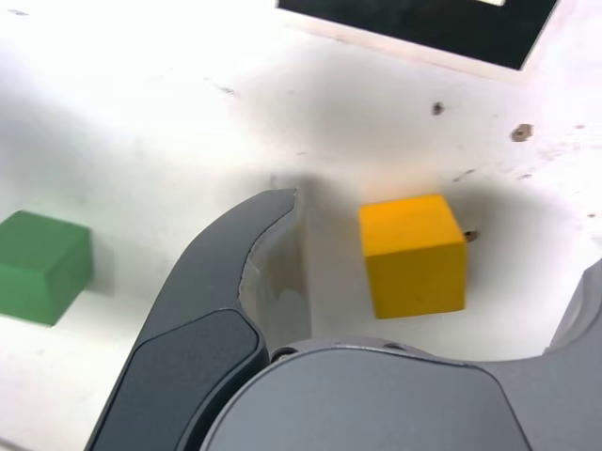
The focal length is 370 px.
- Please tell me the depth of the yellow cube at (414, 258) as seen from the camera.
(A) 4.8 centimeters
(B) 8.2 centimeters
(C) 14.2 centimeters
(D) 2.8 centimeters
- C
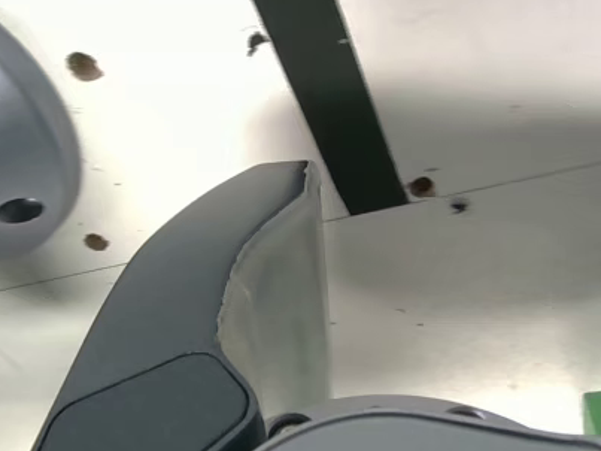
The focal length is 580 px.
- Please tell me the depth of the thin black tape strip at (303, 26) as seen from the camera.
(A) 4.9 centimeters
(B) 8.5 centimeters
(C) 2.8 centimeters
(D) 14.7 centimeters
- D
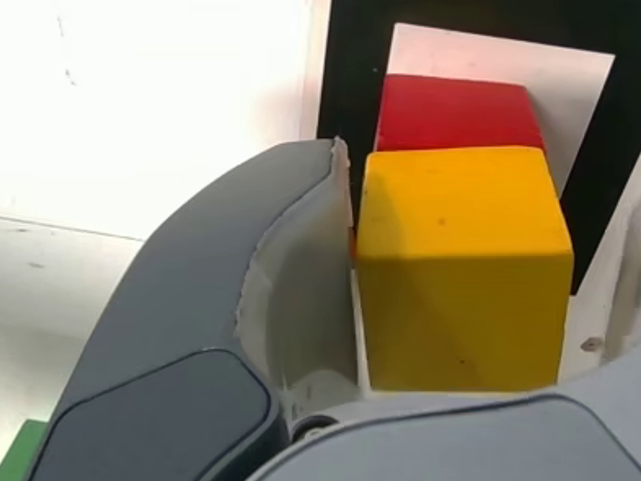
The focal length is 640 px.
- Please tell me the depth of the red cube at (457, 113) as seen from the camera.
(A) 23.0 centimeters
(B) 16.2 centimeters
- B
